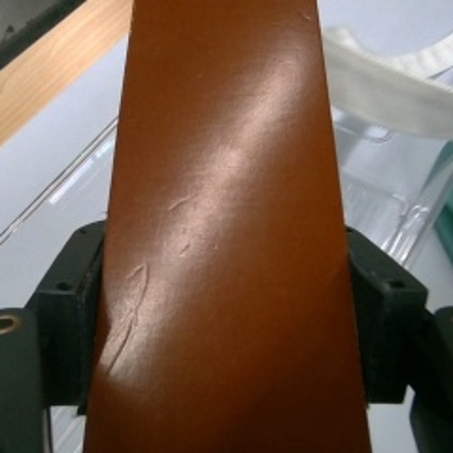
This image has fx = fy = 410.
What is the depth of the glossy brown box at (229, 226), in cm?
8.4
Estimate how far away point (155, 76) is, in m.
0.10
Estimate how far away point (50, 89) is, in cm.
36.8
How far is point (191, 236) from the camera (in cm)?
8.3
